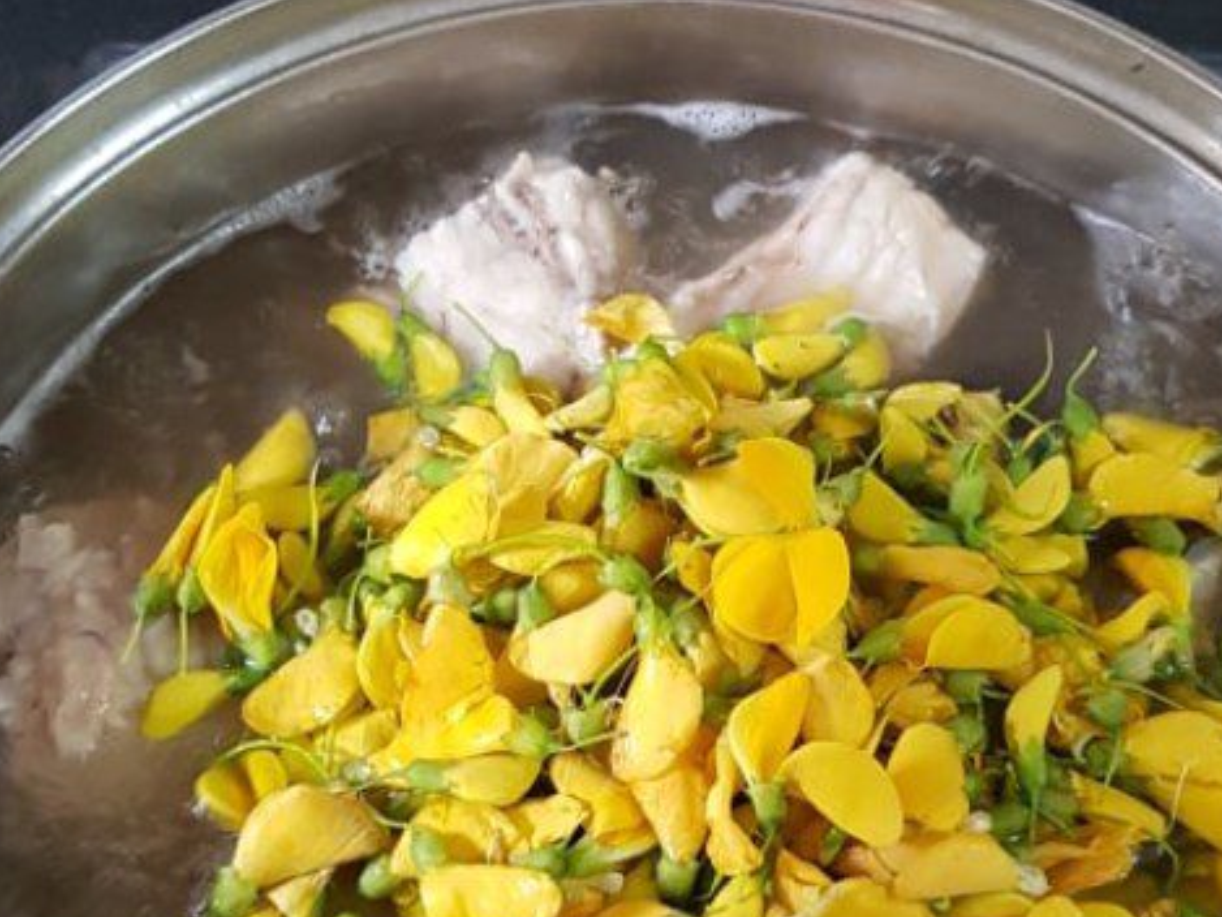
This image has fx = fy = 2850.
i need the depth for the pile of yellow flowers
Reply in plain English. Relative to the camera, the pile of yellow flowers sits at a depth of 425 millimetres.
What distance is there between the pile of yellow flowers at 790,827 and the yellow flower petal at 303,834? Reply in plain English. Going straight from the pile of yellow flowers at 790,827 to the yellow flower petal at 303,834 covers 74 millimetres.
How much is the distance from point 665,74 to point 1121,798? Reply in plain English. A string stretched from point 665,74 to point 1121,798 would measure 168 millimetres.
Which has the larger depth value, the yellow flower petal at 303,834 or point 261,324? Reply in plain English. In terms of distance to the camera, between the yellow flower petal at 303,834 and point 261,324 the larger belongs to point 261,324.
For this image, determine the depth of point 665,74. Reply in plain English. The range from the camera to point 665,74 is 525 millimetres.
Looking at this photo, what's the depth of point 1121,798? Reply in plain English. Measured from the camera, point 1121,798 is 440 millimetres away.
